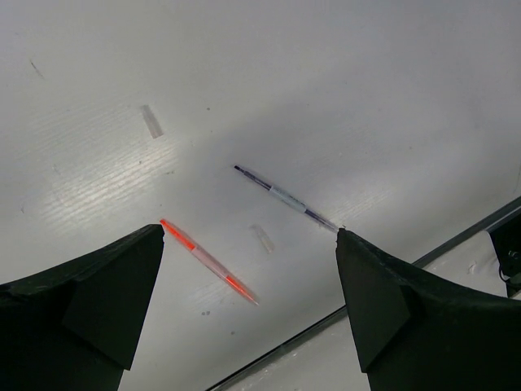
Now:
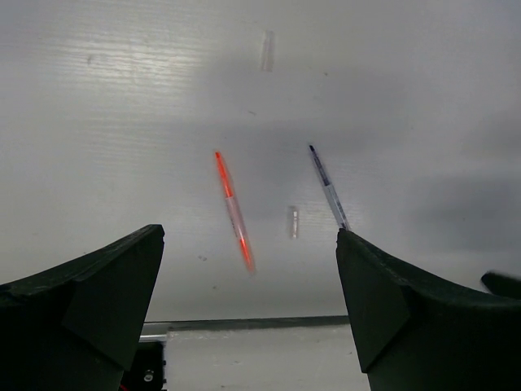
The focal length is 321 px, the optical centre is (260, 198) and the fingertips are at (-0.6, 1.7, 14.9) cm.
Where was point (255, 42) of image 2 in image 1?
[137, 121]
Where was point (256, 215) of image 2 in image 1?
[226, 251]
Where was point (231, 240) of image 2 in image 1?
[220, 284]
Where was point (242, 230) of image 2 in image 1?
[221, 270]
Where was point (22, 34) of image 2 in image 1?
out of view
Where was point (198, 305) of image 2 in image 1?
[229, 356]
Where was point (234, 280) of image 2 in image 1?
[244, 317]
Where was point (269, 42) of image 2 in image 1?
[147, 115]
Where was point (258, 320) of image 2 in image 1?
[292, 340]
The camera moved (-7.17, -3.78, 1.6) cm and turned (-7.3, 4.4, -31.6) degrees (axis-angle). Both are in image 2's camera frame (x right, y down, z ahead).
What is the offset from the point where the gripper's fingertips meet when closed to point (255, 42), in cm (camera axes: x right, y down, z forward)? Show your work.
In image 1: (137, 121)
Lens distortion: small
Without the rotation = (137, 121) rotated by (7.3, -4.4, 31.6) degrees = (178, 10)
Shift in x = 178 - 255 = -77 px
Pixels from centre = 178 - 260 = -82 px
Depth = (focal length * move right - pixels from centre * move ahead) / shift = (321 * (-7.17) - (-82) * 1.6) / (-77) = (-2301.57 - (-131.2)) / (-77) = -2170.37 / (-77) = 28.2 cm
Right of the camera = (x - centre x) * depth / focal length = (255 - 260) * 28.2 / 321 = -0.4 cm
Down from the camera = (y - centre y) * depth / focal length = (42 - 198) * 28.2 / 321 = -13.7 cm
From the fingertips = (right, down, depth) - fingertips = (-0.4, -13.7, 28.2) - (-0.6, 1.7, 14.9) = (0.2, -15.4, 13.3) cm
Between the fingers? no
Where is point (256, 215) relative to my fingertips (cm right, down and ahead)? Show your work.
In image 1: (226, 251)
Lens distortion: small
Without the rotation = (226, 251) rotated by (7.3, -4.4, 31.6) degrees = (190, 180)
Shift in x = 190 - 256 = -66 px
Pixels from centre = 190 - 260 = -70 px
Depth = (focal length * move right - pixels from centre * move ahead) / shift = (321 * (-7.17) - (-70) * 1.6) / (-66) = (-2301.57 - (-112)) / (-66) = -2189.57 / (-66) = 33.2 cm
Right of the camera = (x - centre x) * depth / focal length = (256 - 260) * 33.2 / 321 = -0.4 cm
Down from the camera = (y - centre y) * depth / focal length = (215 - 198) * 33.2 / 321 = 1.8 cm
From the fingertips = (right, down, depth) - fingertips = (-0.4, 1.8, 33.2) - (-0.6, 1.7, 14.9) = (0.2, 0.1, 18.3) cm
Between the fingers? no
